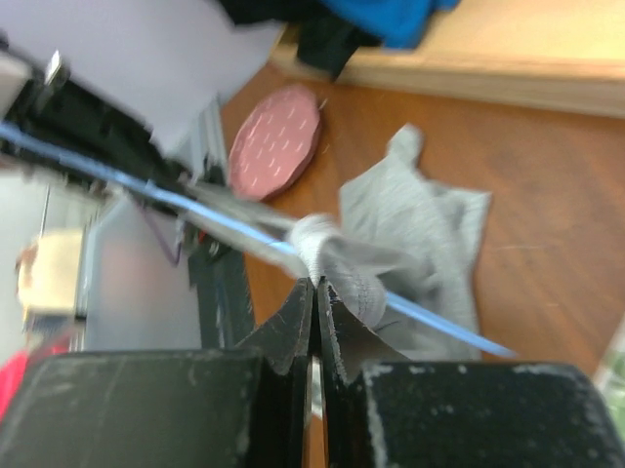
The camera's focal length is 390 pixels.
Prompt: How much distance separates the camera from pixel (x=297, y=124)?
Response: 0.605m.

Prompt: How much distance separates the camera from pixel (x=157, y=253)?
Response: 0.766m.

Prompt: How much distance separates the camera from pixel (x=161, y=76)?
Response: 0.765m.

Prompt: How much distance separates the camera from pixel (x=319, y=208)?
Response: 0.528m.

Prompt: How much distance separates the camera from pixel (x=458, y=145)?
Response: 0.423m.

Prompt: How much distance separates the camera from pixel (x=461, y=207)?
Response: 0.389m.

